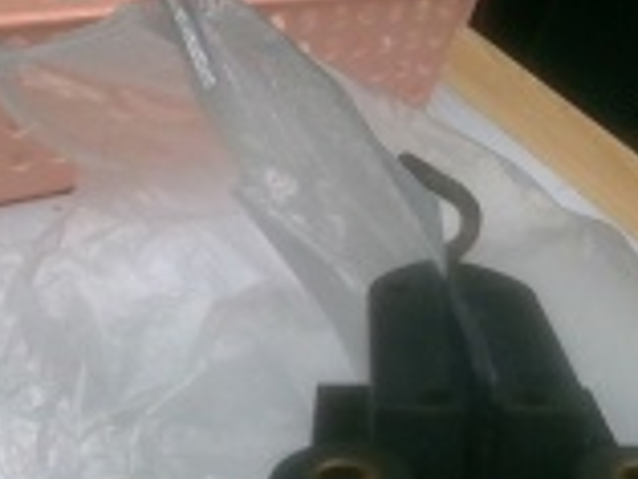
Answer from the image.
Prompt: Does the point at column 538, row 10 lie farther from the camera than the point at column 432, row 338?
Response: yes

Prompt: camera to the point at column 75, row 347 distance pls
Measure in meters. Round it.
Response: 0.3m

Prompt: What depth does the camera see the point at column 595, row 42 at? Measure in meters. Round it.
Response: 1.6m

Prompt: Distance of the point at column 603, row 91 from the lens? Measure in meters. Round it.
Response: 1.6m

Prompt: Estimate the real-world distance between the point at column 432, row 338 and the point at column 75, row 347. Measure in meters. Round it.
Response: 0.2m

Prompt: Give the depth of the point at column 14, row 403 relative to the camera. Measure in meters. Round it.
Response: 0.3m

Prompt: Depth reading at the point at column 611, row 123? Measure in meters. Round it.
Response: 1.7m

Prompt: What is the distance between the point at column 603, row 91 and the point at column 14, row 403, measured point to point? Measure in meters. Round it.
Response: 1.5m

